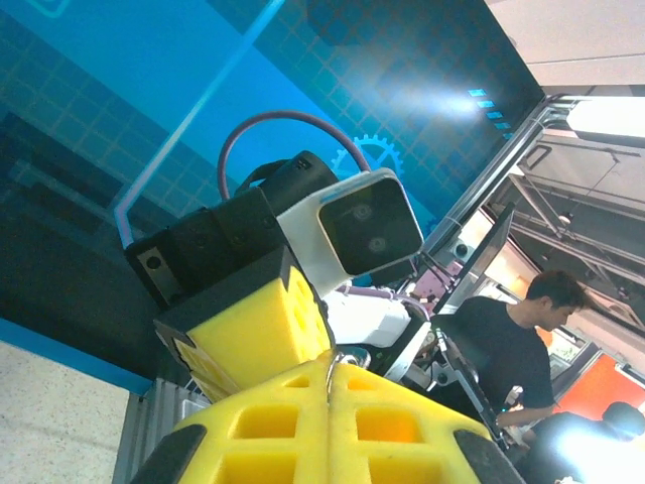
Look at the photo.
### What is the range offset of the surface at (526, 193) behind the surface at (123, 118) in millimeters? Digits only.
4302

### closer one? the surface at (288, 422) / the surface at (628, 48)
surface at (288, 422)

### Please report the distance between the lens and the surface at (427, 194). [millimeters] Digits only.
803

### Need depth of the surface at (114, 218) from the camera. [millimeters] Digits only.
639

